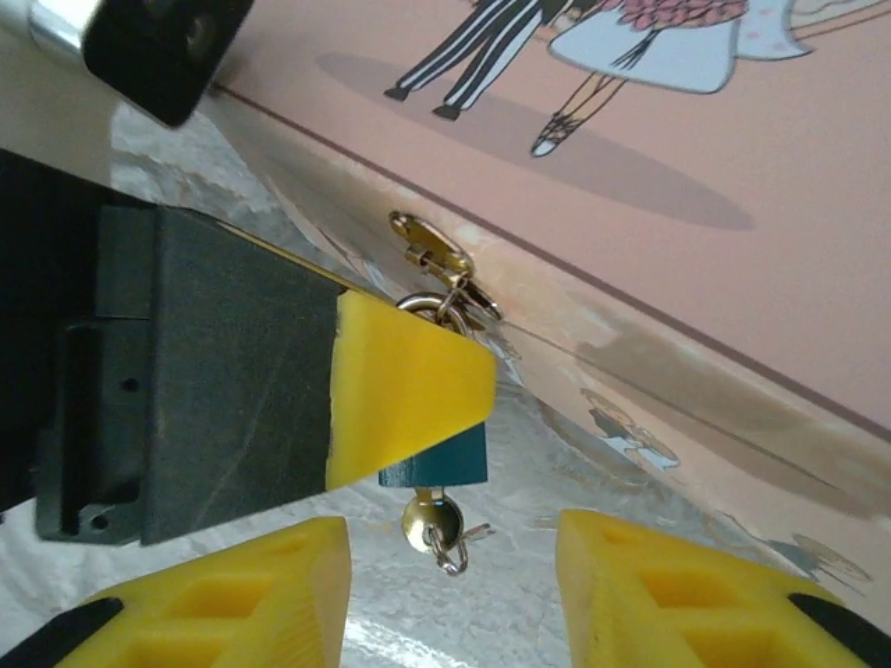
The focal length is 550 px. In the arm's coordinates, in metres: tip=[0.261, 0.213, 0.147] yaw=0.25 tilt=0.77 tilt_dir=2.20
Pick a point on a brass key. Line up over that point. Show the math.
Brass key: pixel (432, 519)
Where the gripper would land: (567, 504)
Gap right in the image ≈ -0.014 m
Gap up in the image ≈ 0.002 m
Image right, in the arm's axes = (cos(yaw), sin(yaw)) = (cos(0.25), sin(0.25)) = (0.969, 0.247)
Image up, in the arm's axes = (-sin(yaw), cos(yaw)) = (-0.247, 0.969)
Move = gap right × image right + gap up × image up = -0.014 × (0.969, 0.247) + 0.002 × (-0.247, 0.969) = (-0.014, -0.002) m
Target = tip + move = (0.261, 0.213) + (-0.014, -0.002) = (0.247, 0.211) m
Distance to move = √((-0.014)² + (-0.002)²) = 0.014 m
Lined up before the move (within 0.02 m)? 0.014 < 0.02, so yes
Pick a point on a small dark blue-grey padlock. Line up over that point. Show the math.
Small dark blue-grey padlock: pixel (454, 457)
Where the gripper would land: (567, 504)
Gap right in the image ≈ -0.006 m
Gap up in the image ≈ 0.015 m
Image right, in the arm's axes = (cos(yaw), sin(yaw)) = (cos(0.25), sin(0.25)) = (0.969, 0.247)
Image up, in the arm's axes = (-sin(yaw), cos(yaw)) = (-0.247, 0.969)
Move = gap right × image right + gap up × image up = -0.006 × (0.969, 0.247) + 0.015 × (-0.247, 0.969) = (-0.010, 0.013) m
Target = tip + move = (0.261, 0.213) + (-0.010, 0.013) = (0.251, 0.226) m
Distance to move = √((-0.010)² + 0.013²) = 0.016 m
Lined up before the move (within 0.02 m)? 0.016 < 0.02, so yes
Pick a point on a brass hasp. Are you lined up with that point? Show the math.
Brass hasp: pixel (432, 251)
Where the gripper would land: (567, 504)
Gap right in the image ≈ -0.006 m
Gap up in the image ≈ 0.058 m
Image right, in the arm's axes = (cos(yaw), sin(yaw)) = (cos(0.25), sin(0.25)) = (0.969, 0.247)
Image up, in the arm's axes = (-sin(yaw), cos(yaw)) = (-0.247, 0.969)
Move = gap right × image right + gap up × image up = -0.006 × (0.969, 0.247) + 0.058 × (-0.247, 0.969) = (-0.020, 0.055) m
Target = tip + move = (0.261, 0.213) + (-0.020, 0.055) = (0.241, 0.268) m
Distance to move = √((-0.020)² + 0.055²) = 0.059 m
Lined up (within 0.02 m)? 0.059 ≥ 0.02, so no
